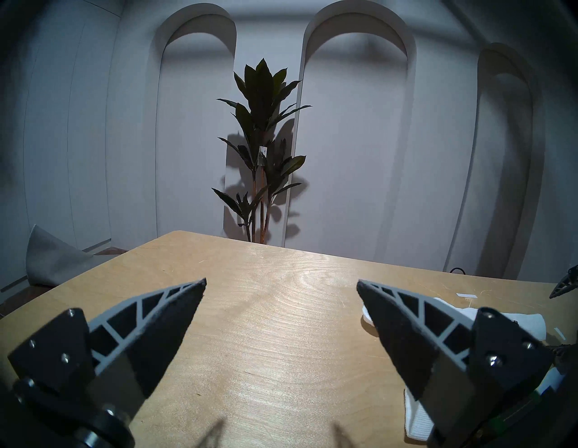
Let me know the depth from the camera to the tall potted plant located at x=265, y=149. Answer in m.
Roughly 1.455 m.

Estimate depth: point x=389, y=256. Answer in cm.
Roughly 163.2 cm.

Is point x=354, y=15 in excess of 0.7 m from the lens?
Yes.

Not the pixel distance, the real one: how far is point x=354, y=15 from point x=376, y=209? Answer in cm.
Roughly 154.8 cm.

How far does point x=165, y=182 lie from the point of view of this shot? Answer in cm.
Roughly 196.1 cm.

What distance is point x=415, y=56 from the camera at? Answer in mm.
Roughly 1288 mm.

